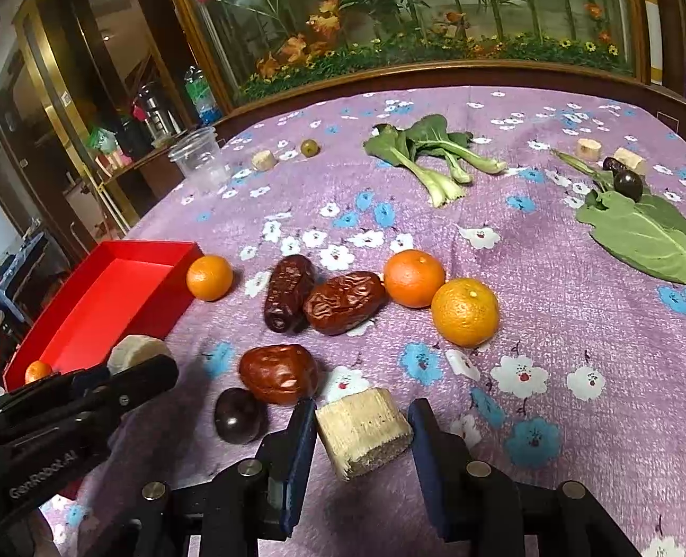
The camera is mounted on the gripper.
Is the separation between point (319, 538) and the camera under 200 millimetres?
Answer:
Yes
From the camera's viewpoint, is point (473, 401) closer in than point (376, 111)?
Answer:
Yes
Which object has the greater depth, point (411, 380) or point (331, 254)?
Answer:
Point (331, 254)
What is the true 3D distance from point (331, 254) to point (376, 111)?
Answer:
371 millimetres
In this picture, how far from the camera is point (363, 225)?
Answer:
249 millimetres
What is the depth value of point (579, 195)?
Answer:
213 millimetres
